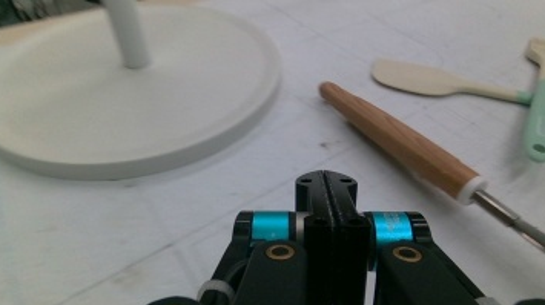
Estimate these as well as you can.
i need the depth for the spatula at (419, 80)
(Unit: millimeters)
253 mm
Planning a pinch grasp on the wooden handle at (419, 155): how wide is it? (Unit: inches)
0.7 in
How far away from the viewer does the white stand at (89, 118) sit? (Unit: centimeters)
20.0 cm
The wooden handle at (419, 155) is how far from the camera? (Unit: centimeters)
17.6 cm
